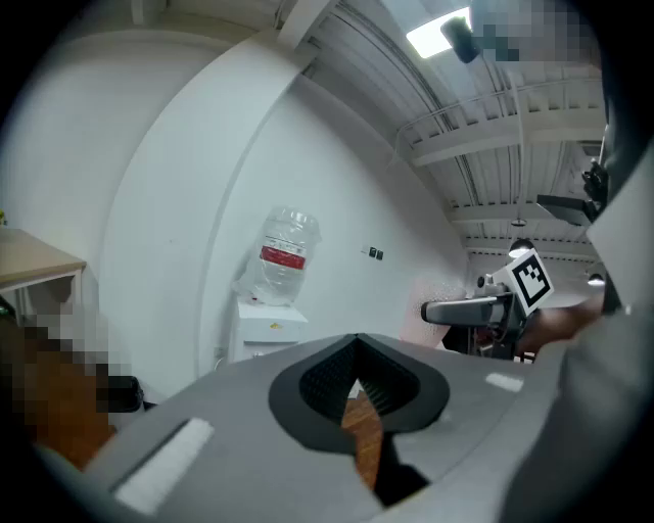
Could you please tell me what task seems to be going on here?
Unclear; possibly handling a hand-held gripper
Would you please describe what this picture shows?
A fisheye view of a white-walled room with a large clear bottle on a white water dispenser, a beamed ceiling, a device bearing a black-and-white square marker, and grey gripper parts in the foreground.
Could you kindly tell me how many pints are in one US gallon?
Eight pints
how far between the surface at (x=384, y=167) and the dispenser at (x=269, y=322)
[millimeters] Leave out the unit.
1882
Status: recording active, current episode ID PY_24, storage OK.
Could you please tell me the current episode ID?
The current episode ID is PY_24.
